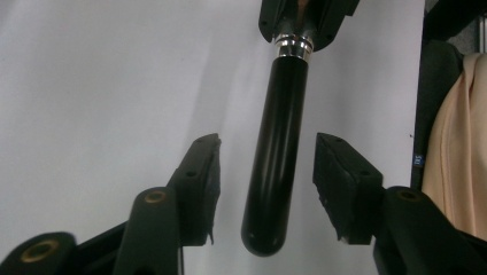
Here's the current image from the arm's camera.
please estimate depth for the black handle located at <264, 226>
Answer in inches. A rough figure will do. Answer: 3 in.
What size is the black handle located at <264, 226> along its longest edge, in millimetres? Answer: 80 mm.
